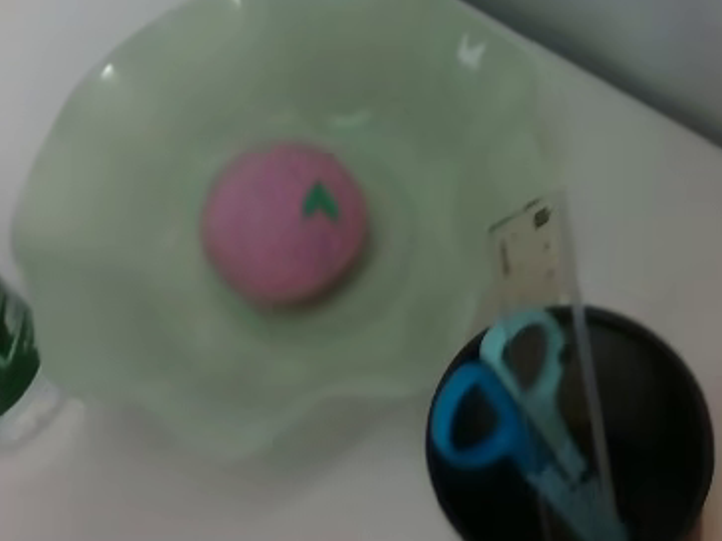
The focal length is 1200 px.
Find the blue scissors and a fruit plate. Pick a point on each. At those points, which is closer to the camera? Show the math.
Blue scissors: pixel (545, 452), depth ≈ 37.4 cm
Fruit plate: pixel (359, 64), depth ≈ 53.9 cm
Depths: 37.4 < 53.9
Closer to the camera: blue scissors
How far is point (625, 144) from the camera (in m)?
0.52
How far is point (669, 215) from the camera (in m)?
0.50
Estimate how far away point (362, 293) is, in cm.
49.9
